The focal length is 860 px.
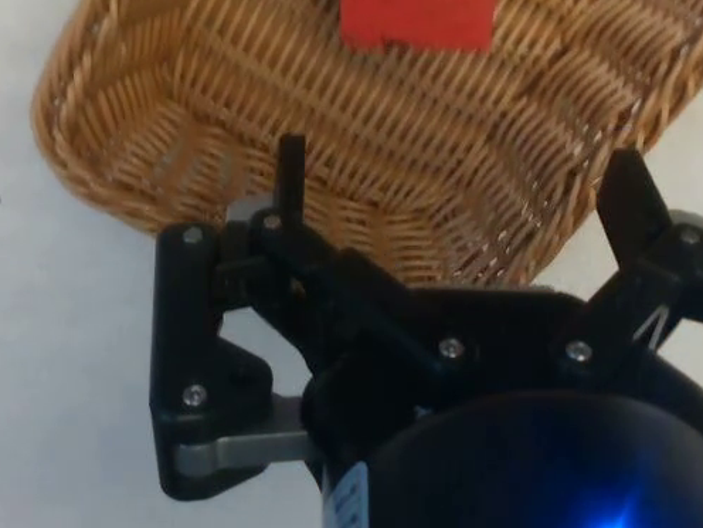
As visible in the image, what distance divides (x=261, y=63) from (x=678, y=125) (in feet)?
0.58

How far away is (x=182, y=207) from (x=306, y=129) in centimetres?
6.2

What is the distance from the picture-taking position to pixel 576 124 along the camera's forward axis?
12.57 inches

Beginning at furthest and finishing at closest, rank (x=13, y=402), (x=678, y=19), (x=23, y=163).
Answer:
1. (x=13, y=402)
2. (x=23, y=163)
3. (x=678, y=19)

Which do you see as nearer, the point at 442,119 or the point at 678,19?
the point at 678,19

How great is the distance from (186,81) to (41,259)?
121mm

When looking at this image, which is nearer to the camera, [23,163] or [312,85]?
[312,85]

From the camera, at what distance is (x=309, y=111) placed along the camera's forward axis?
1.135ft

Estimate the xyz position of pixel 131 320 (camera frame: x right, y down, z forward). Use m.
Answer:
(-0.107, 0.027, 0.419)

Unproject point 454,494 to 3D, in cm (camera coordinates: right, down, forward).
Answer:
(1.3, 2.9, 10.9)

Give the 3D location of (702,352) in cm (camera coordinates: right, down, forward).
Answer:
(17.3, 4.4, 42.7)

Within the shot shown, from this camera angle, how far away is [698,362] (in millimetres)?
430

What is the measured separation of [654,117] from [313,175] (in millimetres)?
135

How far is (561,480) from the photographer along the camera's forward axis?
0.352ft

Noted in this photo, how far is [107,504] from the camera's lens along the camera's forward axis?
485 millimetres

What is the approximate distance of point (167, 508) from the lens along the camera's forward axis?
1.594 feet

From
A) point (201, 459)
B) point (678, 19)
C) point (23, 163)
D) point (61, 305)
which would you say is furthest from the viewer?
point (61, 305)

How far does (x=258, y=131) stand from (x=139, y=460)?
8.40 inches

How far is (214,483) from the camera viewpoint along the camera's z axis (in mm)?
149

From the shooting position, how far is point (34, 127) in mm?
298

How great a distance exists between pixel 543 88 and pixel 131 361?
9.38 inches

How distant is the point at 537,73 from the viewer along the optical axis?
33.7 centimetres

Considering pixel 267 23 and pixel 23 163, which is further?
pixel 23 163
